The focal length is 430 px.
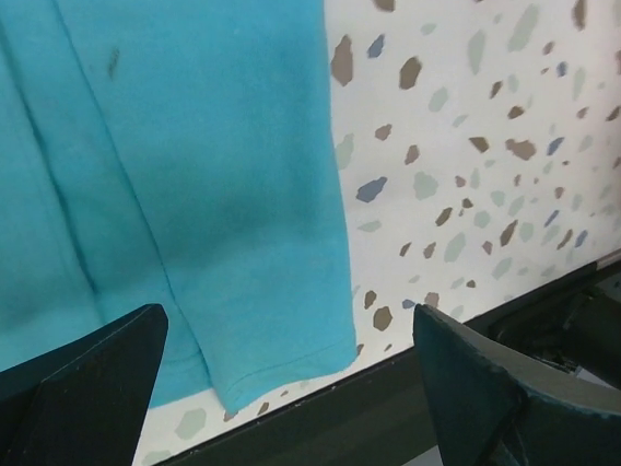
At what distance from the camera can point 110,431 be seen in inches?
4.16

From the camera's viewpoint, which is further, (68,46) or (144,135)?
(144,135)

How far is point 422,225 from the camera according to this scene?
0.840 feet

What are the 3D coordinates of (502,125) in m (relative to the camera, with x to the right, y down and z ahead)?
(0.115, -0.065, 0.256)

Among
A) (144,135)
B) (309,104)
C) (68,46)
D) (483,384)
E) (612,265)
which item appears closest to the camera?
(483,384)

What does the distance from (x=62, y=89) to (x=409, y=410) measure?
0.964 ft

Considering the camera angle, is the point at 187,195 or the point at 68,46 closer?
the point at 68,46

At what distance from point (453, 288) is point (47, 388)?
25.9cm

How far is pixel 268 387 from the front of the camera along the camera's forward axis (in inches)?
9.42

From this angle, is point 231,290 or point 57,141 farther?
point 231,290

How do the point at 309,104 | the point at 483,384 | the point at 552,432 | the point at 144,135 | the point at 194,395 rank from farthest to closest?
1. the point at 194,395
2. the point at 309,104
3. the point at 144,135
4. the point at 483,384
5. the point at 552,432

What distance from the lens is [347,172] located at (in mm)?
217

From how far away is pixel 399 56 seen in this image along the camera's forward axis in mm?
207

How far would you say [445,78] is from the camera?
0.224 meters

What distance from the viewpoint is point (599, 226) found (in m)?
0.353

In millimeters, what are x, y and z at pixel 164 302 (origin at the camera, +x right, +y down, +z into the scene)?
(-68, 32, 196)

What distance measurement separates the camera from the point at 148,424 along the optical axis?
0.714ft

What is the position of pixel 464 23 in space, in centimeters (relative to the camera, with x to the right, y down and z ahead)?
(7.8, -10.6, 21.7)

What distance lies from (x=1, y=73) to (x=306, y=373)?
200 mm

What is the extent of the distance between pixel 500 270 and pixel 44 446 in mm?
299

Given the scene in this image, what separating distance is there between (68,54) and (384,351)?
0.236 metres

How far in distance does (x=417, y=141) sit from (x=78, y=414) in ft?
0.649

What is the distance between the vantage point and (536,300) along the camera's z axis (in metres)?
0.346
